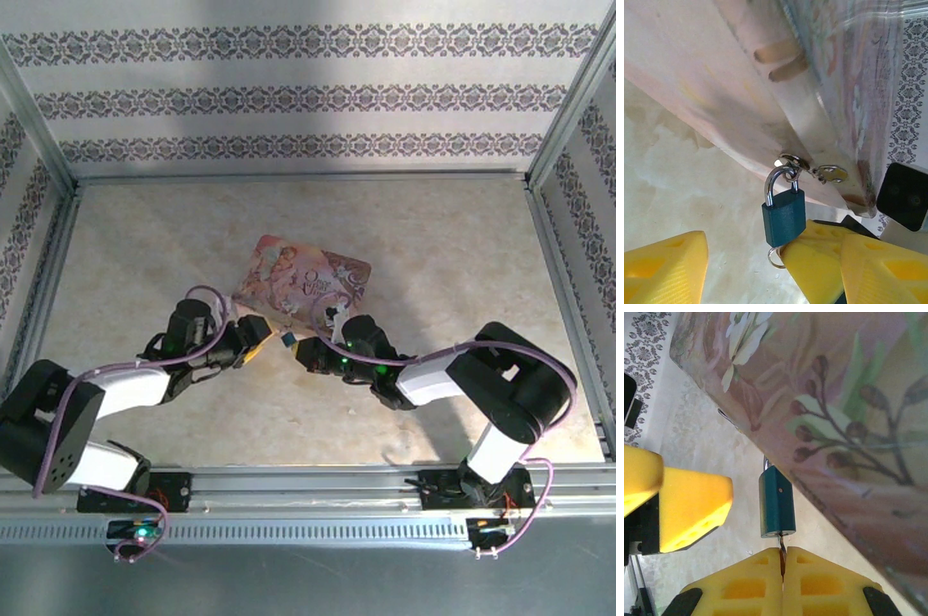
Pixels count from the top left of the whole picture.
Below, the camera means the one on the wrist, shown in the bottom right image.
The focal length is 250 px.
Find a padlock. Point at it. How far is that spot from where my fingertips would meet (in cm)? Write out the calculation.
Where the fingertips would meet: pixel (780, 560), depth ≈ 9.3 cm
Padlock: pixel (777, 502), depth ≈ 8.7 cm
Forward = object depth − fingertip depth = 8.7 − 9.3 = -0.6 cm
Right of the fingertips ≈ -0.1 cm
Down from the fingertips ≈ -2.3 cm
Straight-line distance = √(forward² + right² + down²) = √((-0.6)² + (-0.1)² + (-2.3)²) = 2.4 cm
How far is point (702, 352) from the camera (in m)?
0.11
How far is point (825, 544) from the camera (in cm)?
14.2
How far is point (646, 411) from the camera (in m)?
0.59
